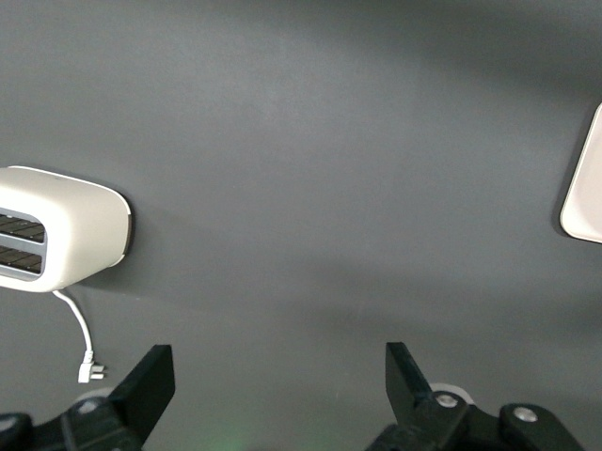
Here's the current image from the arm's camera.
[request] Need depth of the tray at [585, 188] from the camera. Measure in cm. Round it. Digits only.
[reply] 55
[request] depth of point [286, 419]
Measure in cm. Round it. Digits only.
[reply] 66
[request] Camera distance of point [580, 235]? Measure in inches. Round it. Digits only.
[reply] 22
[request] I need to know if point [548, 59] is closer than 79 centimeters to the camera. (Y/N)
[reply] Y.
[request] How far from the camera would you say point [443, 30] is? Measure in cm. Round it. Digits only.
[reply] 53
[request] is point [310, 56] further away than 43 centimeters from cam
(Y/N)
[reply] Y.
